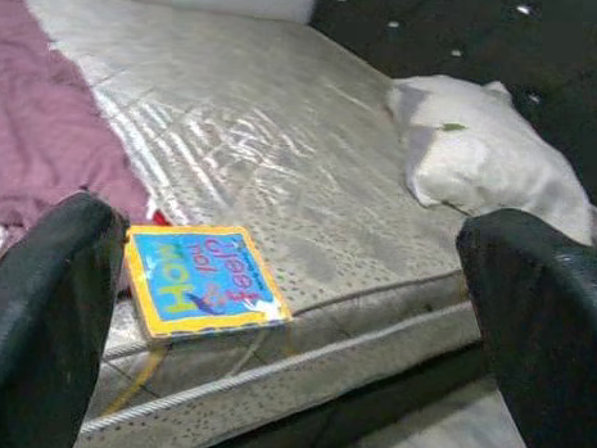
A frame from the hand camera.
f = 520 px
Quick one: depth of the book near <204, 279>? That's 63.4 centimetres.
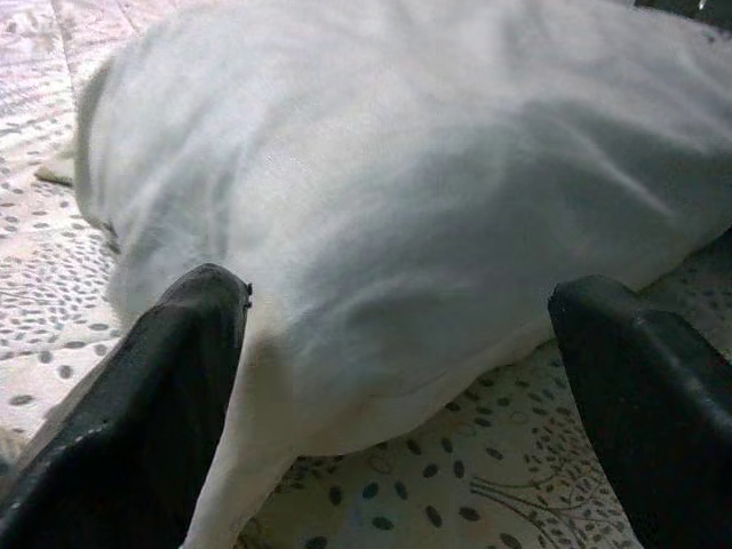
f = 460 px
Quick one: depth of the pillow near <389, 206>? That's 12.2 centimetres.
